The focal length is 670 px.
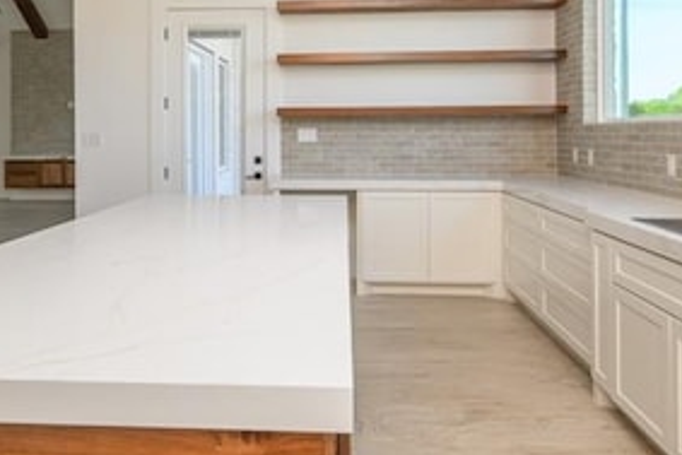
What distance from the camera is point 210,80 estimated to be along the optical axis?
233 inches

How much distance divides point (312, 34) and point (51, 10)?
6517 millimetres

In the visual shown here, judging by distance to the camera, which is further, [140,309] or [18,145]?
[18,145]

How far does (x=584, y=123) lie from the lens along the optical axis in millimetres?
4486

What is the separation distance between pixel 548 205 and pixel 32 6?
8688 millimetres

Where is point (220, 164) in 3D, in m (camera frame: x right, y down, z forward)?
(-1.14, -0.61, 6.23)

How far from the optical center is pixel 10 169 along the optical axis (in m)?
10.5

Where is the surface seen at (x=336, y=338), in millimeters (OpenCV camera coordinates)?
(-11, 164, 1082)

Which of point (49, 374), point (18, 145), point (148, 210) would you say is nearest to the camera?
point (49, 374)

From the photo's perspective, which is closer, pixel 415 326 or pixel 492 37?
pixel 415 326

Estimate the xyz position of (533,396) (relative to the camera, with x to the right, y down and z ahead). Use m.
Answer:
(0.83, 0.70, 3.14)

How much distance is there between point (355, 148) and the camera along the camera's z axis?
5.15m

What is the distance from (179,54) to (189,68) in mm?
161

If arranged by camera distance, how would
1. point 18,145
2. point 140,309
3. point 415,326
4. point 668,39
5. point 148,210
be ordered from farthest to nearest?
point 18,145 → point 415,326 → point 668,39 → point 148,210 → point 140,309

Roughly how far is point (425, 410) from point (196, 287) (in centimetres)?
178

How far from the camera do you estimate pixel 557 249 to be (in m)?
3.48

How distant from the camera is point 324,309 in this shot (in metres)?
1.25

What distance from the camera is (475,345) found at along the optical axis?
3789mm

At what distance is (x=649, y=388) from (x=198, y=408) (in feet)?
6.71

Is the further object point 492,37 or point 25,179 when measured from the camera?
point 25,179

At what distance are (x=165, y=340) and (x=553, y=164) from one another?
4458 millimetres

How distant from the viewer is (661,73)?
359cm

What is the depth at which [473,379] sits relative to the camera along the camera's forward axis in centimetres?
331
